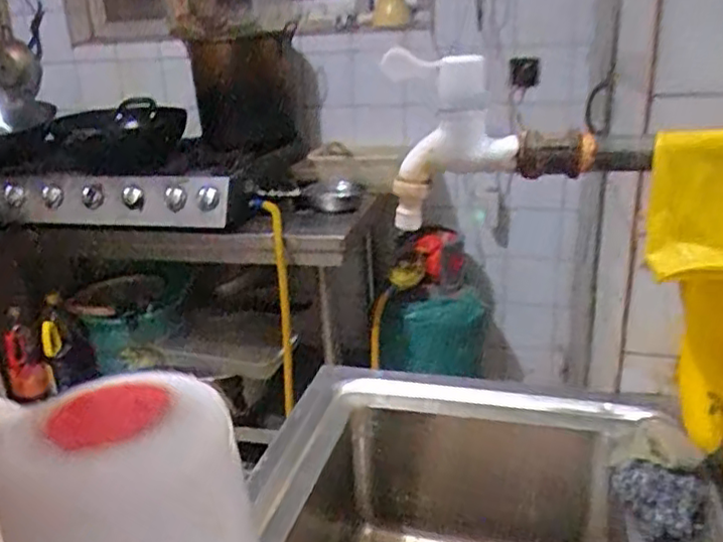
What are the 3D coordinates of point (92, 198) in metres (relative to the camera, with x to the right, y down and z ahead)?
(-0.655, -0.175, 1.609)

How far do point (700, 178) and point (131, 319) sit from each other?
1.72 m

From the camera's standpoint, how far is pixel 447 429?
837mm

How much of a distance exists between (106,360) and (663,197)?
183.2 centimetres

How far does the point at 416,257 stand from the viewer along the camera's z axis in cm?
178.6

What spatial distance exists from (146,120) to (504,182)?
3.315ft

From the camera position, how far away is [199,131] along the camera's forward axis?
2.04 m

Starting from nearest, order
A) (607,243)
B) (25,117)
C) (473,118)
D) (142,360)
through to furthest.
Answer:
(473,118) < (607,243) < (142,360) < (25,117)

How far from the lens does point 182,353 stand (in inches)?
70.34

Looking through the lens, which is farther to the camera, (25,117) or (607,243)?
(25,117)

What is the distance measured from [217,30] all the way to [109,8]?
507mm

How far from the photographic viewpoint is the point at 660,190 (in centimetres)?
33.7

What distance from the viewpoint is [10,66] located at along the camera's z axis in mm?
2221

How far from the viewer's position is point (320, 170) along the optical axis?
1835 mm

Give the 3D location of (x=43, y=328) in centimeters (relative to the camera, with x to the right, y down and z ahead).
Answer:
(-90.5, 16.5, 188.4)

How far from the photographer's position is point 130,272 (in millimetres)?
1782

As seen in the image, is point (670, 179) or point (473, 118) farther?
point (473, 118)

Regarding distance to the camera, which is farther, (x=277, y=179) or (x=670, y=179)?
(x=277, y=179)

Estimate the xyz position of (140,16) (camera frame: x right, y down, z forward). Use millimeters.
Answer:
(-744, -856, 2227)

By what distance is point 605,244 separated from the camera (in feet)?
3.21

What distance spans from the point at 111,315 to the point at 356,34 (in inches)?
44.56

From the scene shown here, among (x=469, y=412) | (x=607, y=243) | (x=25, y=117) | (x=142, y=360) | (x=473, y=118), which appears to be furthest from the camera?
(x=25, y=117)

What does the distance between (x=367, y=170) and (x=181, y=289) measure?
1.894ft
